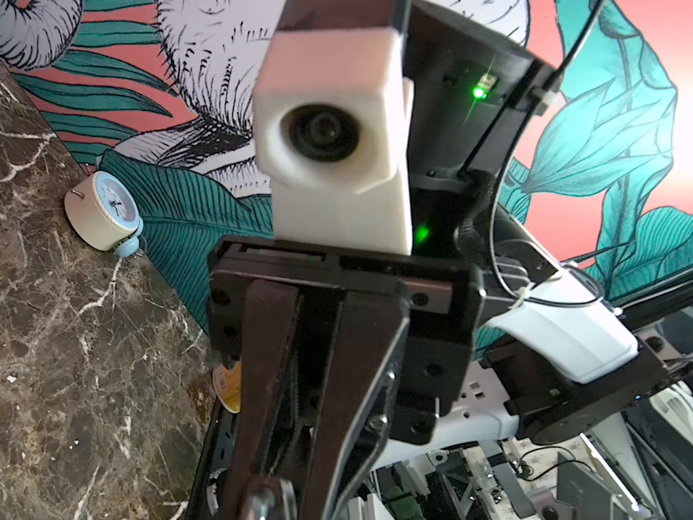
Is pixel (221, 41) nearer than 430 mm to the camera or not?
Nope.
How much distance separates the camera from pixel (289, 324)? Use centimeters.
Close to 13.9 cm.
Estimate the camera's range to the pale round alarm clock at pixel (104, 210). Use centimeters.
It's 46.7 cm away.
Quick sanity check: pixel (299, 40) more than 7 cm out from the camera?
Yep.
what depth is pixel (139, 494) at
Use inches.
About 14.9 in from the camera.
